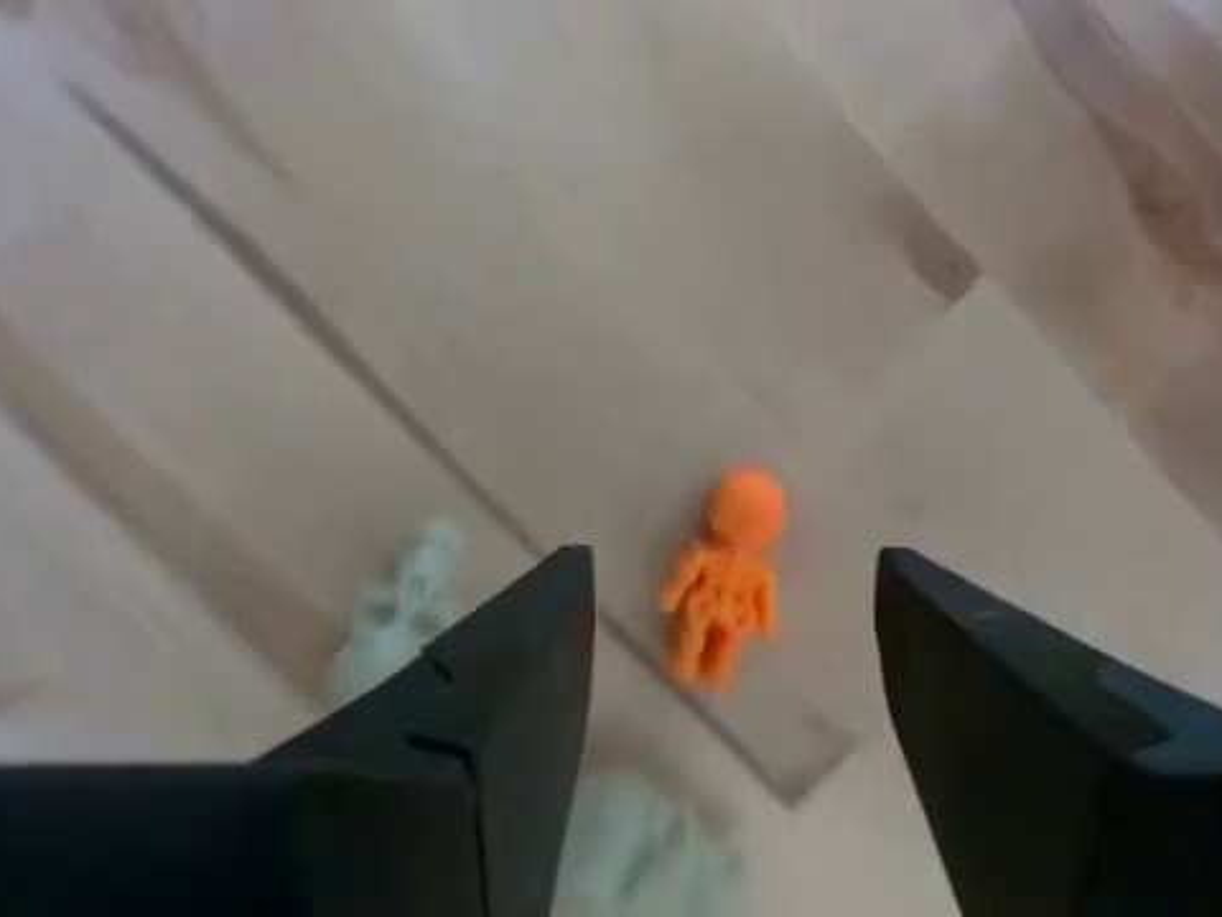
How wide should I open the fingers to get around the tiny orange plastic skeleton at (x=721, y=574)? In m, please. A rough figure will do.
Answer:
0.02 metres
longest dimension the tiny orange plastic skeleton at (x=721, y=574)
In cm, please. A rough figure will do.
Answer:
4 centimetres
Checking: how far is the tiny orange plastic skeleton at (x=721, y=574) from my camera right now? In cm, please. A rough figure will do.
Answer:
13 centimetres
